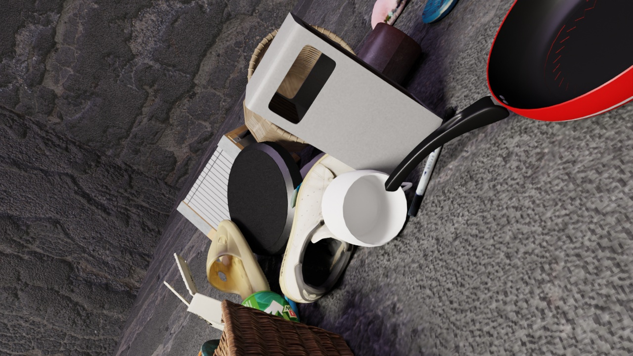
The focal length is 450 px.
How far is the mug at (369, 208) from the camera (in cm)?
56.9
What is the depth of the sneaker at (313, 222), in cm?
64.4
